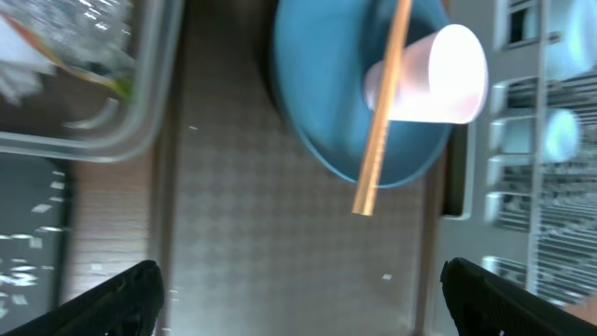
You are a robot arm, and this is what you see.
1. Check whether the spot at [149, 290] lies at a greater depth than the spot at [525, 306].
Yes.
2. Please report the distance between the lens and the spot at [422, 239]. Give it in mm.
About 354 millimetres.
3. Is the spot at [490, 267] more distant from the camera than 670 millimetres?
No.
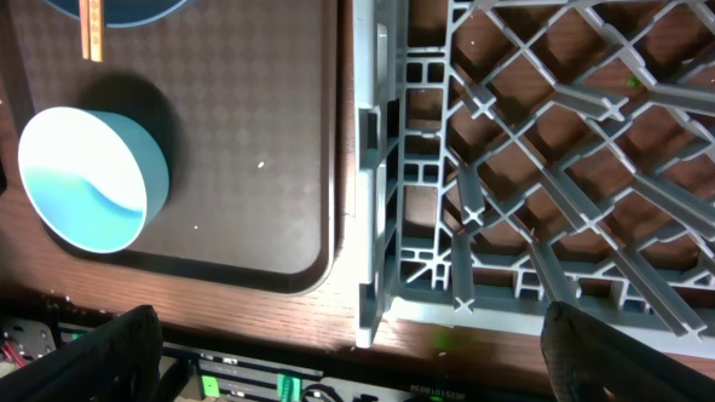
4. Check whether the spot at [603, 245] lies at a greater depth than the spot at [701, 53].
Yes.
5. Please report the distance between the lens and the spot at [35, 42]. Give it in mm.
About 316 millimetres.
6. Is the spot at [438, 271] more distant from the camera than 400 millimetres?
No.
